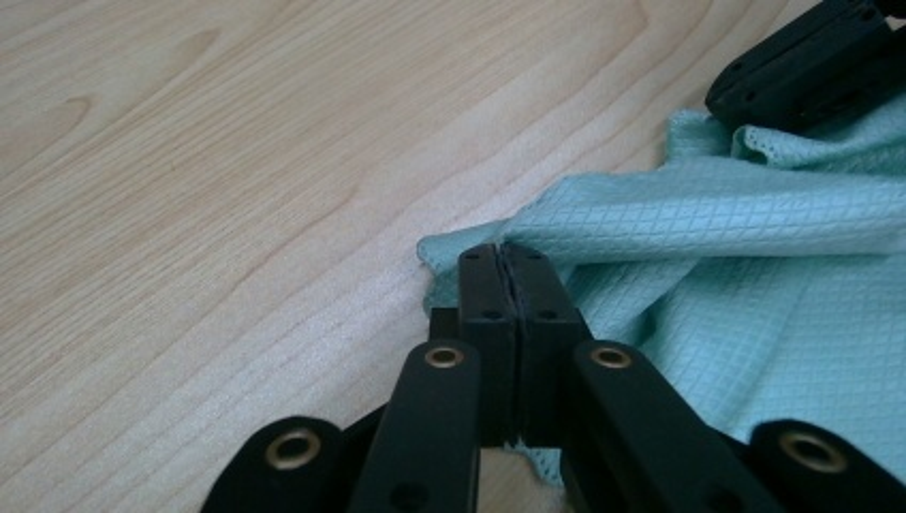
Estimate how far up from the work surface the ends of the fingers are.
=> The drop is 15 mm.
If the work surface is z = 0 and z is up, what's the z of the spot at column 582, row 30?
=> Its height is 0 mm.
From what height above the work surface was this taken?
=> It's 120 mm up.
